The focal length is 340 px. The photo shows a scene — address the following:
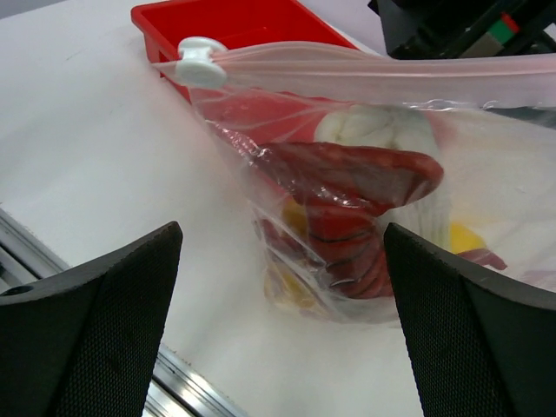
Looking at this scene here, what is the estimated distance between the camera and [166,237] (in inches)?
5.49

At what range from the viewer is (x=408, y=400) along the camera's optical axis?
359 mm

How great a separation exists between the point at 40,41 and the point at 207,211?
0.398m

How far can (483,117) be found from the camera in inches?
4.60

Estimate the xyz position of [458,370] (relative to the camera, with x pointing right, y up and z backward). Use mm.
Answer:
(46, -42, -88)

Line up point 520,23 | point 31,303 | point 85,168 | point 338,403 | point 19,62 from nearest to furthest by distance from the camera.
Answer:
point 31,303 → point 520,23 → point 338,403 → point 85,168 → point 19,62

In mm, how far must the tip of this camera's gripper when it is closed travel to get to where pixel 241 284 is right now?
250

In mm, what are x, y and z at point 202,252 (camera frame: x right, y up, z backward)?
(-92, -49, -397)

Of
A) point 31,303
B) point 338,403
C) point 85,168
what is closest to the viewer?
point 31,303

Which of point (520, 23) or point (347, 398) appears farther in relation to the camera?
point (347, 398)

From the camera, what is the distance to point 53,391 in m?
0.072

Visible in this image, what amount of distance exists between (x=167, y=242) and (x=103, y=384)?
2.34 inches

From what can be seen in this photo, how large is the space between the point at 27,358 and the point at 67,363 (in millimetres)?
13

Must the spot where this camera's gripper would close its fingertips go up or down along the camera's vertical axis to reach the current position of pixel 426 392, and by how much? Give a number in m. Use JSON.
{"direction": "down", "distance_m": 0.042}

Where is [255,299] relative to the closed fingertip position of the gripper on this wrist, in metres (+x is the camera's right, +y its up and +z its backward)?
(-0.028, -0.082, -0.231)

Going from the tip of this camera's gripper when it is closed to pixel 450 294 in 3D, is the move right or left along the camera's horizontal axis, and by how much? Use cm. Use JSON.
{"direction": "right", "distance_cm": 4.7}

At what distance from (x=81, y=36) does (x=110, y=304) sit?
24.66 inches

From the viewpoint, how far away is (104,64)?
52.9 cm

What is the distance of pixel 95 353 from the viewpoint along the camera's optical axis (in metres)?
0.086

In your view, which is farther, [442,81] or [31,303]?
[442,81]

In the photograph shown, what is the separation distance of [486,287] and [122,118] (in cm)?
50.5

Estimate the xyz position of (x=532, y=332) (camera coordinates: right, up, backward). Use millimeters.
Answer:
(46, -22, -62)

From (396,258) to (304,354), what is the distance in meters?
0.260

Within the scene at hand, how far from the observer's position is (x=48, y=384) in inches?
2.76

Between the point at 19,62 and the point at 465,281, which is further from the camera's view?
the point at 19,62

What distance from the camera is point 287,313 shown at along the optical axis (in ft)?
1.251

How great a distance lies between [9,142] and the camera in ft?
1.352
